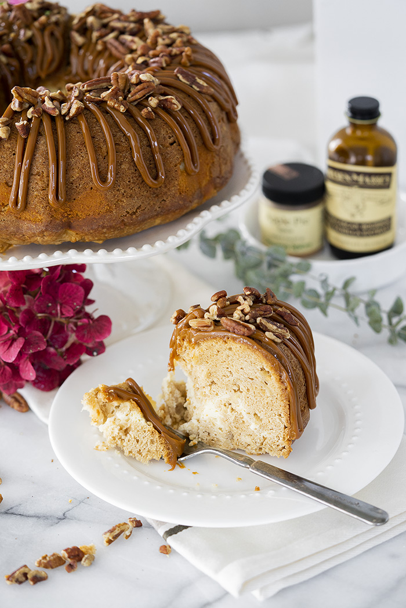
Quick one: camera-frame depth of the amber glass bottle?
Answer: It's roughly 79.2 cm from the lens.
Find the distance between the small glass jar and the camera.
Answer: The camera is 81.7 cm from the small glass jar.
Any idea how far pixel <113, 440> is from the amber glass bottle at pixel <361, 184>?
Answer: Around 30.7 cm, point to point.
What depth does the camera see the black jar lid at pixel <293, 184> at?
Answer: I'd estimate 81.7 cm.
